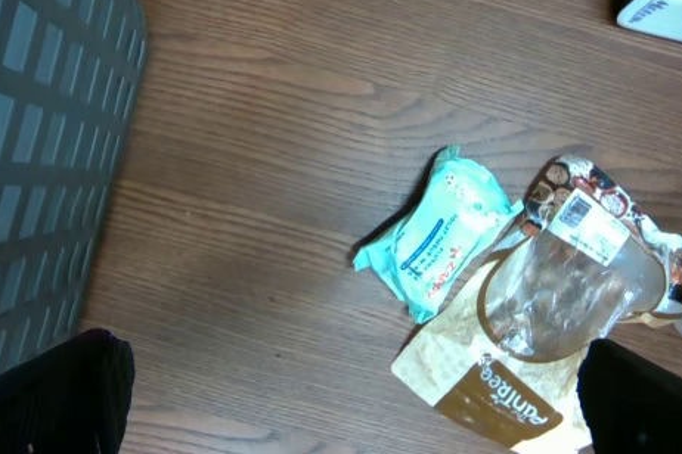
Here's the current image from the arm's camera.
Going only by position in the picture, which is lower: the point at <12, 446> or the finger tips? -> The point at <12, 446> is lower in the picture.
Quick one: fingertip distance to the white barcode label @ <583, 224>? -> Distance is 317 millimeters.
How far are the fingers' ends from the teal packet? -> I'd put it at 265 millimeters.
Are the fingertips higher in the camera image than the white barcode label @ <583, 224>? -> No.
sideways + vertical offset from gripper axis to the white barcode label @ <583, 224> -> It's 174 millimeters right and 109 millimeters down in the gripper's frame.
